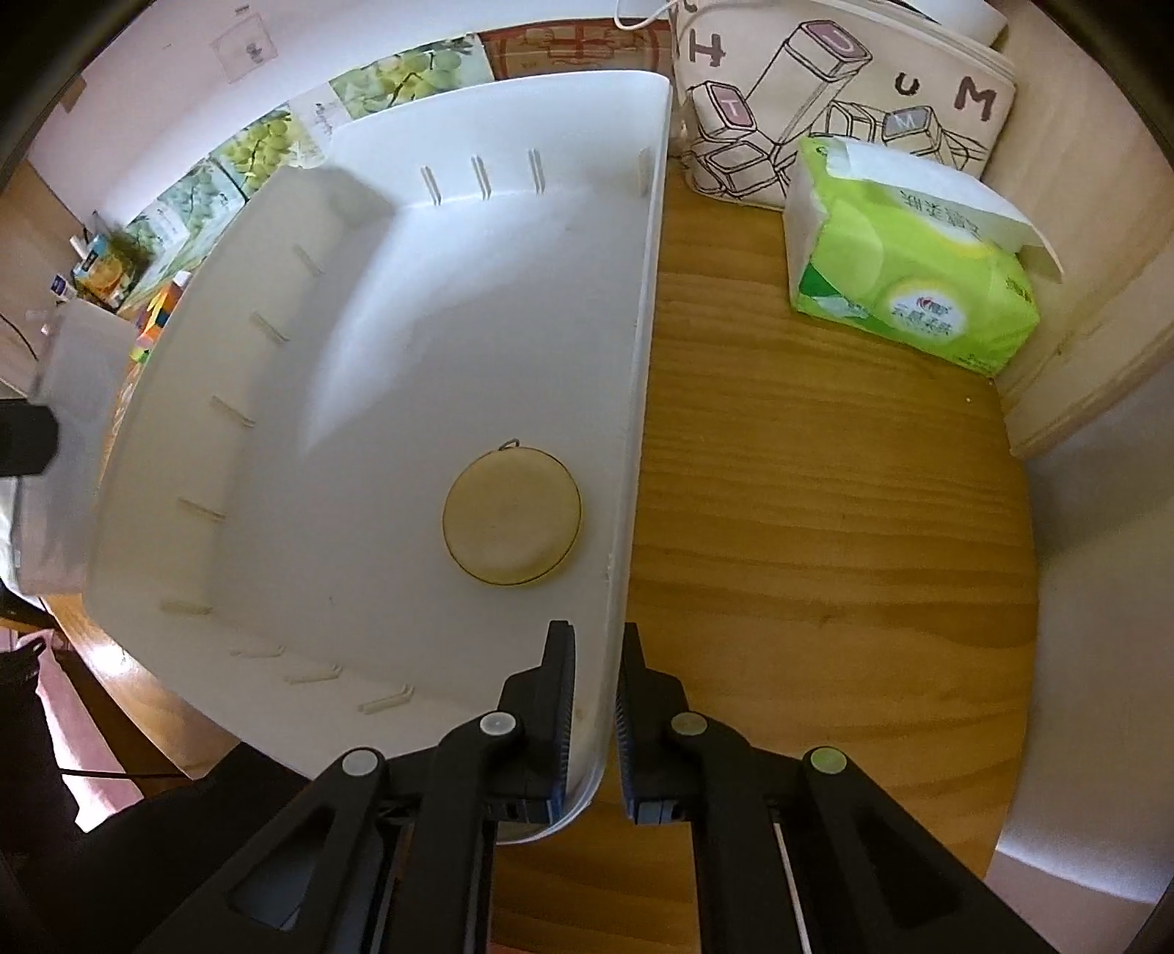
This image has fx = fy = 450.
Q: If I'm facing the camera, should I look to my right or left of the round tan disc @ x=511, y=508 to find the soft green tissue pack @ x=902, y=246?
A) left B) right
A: A
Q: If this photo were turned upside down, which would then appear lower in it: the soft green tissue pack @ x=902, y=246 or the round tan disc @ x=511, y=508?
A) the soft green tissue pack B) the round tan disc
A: A
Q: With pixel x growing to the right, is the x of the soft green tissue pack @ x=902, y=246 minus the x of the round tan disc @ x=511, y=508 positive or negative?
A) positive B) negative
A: A
